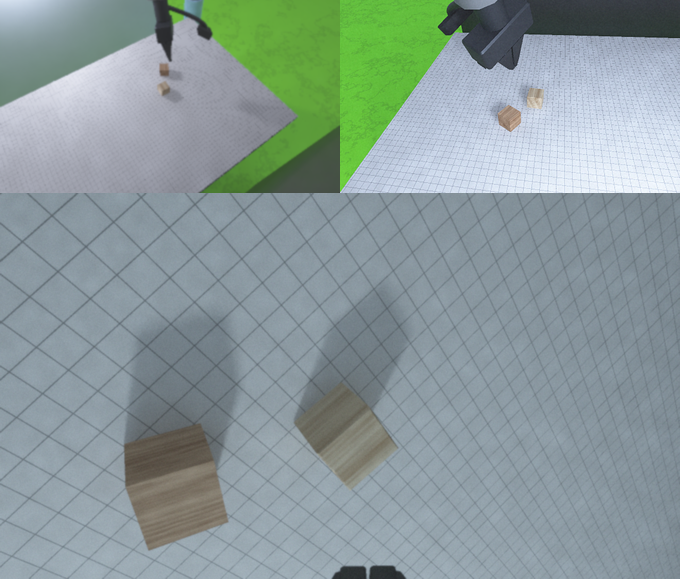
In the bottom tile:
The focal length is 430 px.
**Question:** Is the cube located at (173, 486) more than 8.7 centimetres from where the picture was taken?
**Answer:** yes

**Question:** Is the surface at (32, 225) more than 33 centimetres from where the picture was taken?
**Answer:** no

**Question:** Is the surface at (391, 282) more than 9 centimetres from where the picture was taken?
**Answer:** yes

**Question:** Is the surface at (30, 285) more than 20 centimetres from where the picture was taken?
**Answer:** no

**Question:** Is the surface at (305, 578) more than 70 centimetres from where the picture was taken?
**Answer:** no

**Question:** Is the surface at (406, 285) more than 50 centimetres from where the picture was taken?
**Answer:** no

